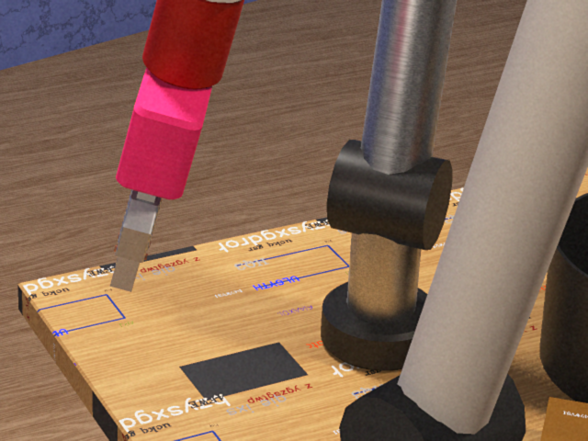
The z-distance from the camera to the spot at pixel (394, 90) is 1.39 m.
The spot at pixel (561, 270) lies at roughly 1.42 m from the camera.
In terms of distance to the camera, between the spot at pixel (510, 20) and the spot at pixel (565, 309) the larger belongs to the spot at pixel (510, 20).
